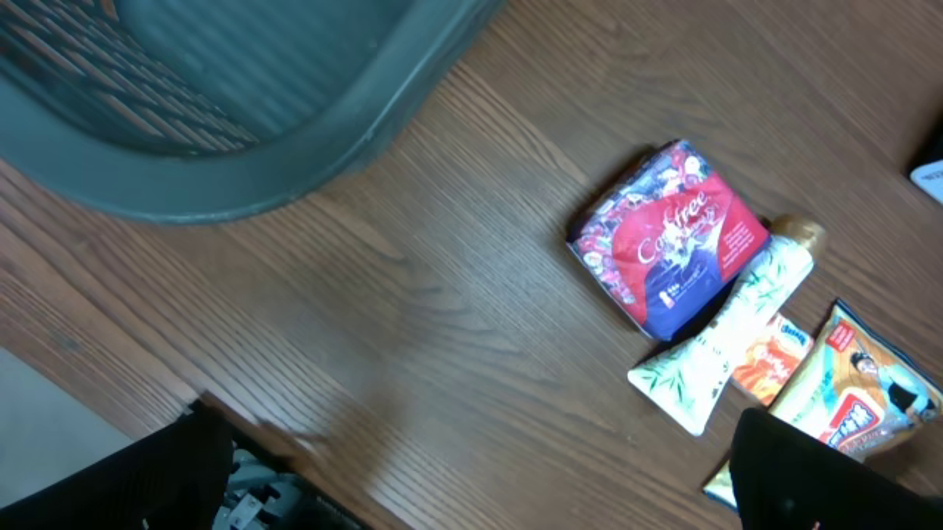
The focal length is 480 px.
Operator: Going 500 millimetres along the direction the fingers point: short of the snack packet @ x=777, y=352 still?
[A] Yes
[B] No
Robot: [B] No
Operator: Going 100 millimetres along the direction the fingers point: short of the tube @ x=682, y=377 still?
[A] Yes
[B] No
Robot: [A] Yes
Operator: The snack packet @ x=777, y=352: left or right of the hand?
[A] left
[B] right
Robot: [B] right
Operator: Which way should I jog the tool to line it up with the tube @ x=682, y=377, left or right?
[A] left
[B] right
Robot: [B] right
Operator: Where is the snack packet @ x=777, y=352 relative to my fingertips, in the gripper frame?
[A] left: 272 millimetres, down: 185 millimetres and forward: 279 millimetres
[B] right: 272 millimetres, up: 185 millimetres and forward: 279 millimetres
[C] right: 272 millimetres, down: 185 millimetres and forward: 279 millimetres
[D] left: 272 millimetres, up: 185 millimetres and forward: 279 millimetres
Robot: [C] right: 272 millimetres, down: 185 millimetres and forward: 279 millimetres
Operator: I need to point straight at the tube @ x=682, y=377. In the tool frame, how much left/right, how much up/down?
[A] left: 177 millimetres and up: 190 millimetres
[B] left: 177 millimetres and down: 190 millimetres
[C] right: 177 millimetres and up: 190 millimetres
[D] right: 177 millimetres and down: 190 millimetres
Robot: [D] right: 177 millimetres and down: 190 millimetres
